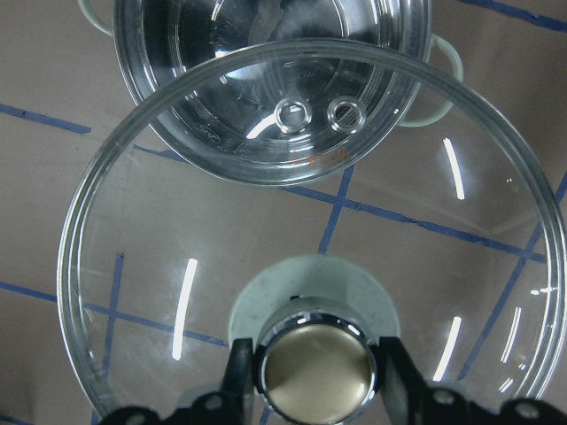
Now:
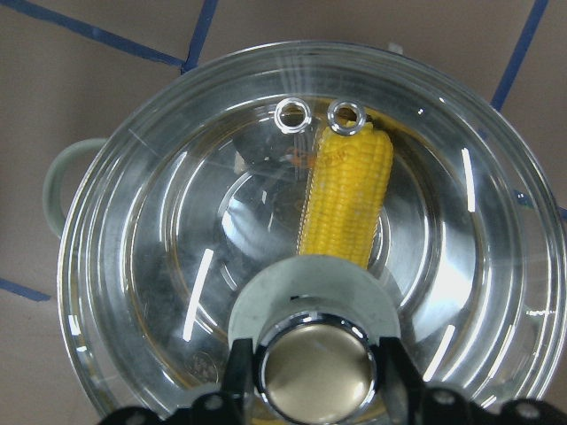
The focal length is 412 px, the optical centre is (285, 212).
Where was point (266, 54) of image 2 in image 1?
out of view
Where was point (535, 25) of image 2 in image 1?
out of view
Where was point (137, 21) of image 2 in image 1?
out of view
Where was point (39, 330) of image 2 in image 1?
[86, 159]
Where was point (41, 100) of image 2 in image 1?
out of view
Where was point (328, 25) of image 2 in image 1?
out of view
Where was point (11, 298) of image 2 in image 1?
[62, 134]
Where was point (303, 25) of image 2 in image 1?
out of view
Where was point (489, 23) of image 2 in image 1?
out of view
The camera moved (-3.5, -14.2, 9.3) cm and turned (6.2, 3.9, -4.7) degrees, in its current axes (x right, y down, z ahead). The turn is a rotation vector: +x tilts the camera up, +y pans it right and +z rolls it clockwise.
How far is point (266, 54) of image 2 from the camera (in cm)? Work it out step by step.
Same point in image 1: out of view, so can't triangulate
Depth ~ 19.6 cm
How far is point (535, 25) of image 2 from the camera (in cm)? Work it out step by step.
Same point in image 1: out of view, so can't triangulate
Depth ~ 31.7 cm
